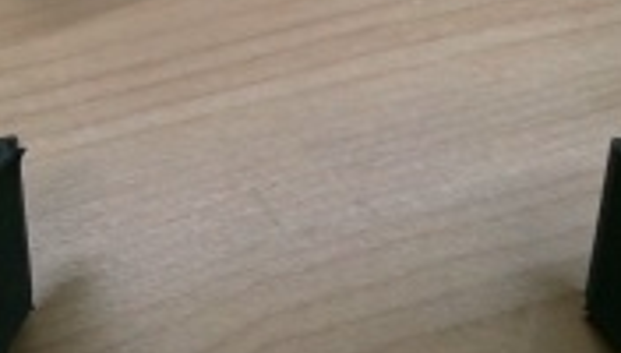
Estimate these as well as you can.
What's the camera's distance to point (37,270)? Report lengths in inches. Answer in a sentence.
Along the camera's viewing axis, point (37,270) is 4 inches out.
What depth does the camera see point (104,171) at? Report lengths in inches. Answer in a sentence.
The z-distance from the camera to point (104,171) is 4 inches.
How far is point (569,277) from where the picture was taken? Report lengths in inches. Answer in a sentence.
The estimated depth of point (569,277) from the camera is 4 inches.
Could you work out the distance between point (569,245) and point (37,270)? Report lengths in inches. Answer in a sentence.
The Euclidean distance from point (569,245) to point (37,270) measures 3 inches.
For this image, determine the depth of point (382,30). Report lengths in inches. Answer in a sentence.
From the lens, point (382,30) is about 5 inches away.
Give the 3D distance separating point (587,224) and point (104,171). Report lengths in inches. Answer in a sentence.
The vector from point (587,224) to point (104,171) has a length of 3 inches.
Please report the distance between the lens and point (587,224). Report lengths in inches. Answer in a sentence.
The z-distance from the camera to point (587,224) is 4 inches.
